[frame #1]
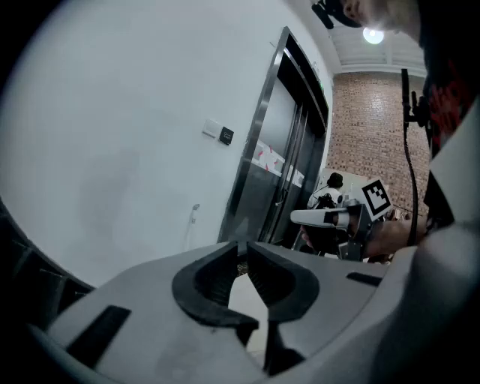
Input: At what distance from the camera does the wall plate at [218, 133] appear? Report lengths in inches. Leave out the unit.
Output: 24.3
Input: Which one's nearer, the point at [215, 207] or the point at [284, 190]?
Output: point at [215, 207]
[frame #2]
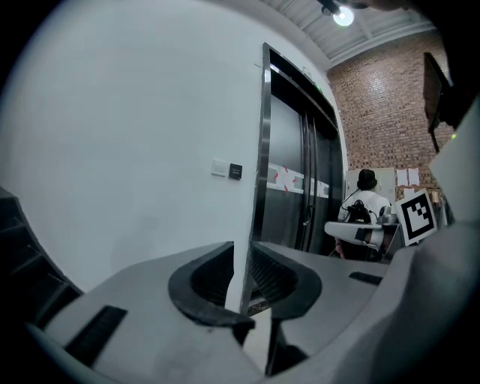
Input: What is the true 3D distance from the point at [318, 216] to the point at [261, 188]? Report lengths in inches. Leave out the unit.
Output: 53.8
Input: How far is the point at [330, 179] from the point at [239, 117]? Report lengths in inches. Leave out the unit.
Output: 82.8
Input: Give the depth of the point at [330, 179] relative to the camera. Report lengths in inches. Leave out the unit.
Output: 71.5
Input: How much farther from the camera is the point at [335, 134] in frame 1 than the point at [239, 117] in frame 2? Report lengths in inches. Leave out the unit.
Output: 70.7
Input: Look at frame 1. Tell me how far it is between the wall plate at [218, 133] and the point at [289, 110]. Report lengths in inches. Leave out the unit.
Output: 48.2
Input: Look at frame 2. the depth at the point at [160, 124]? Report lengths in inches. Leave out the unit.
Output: 16.0
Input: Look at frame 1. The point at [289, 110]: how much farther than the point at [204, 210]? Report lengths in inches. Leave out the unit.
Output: 21.5
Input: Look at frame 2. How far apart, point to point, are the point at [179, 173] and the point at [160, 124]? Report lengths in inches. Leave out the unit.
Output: 10.0
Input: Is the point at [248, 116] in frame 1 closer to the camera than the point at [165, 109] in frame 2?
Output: No.
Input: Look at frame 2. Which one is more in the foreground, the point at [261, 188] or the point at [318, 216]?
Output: point at [261, 188]
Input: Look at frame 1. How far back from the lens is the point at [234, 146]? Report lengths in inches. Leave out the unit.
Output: 28.2
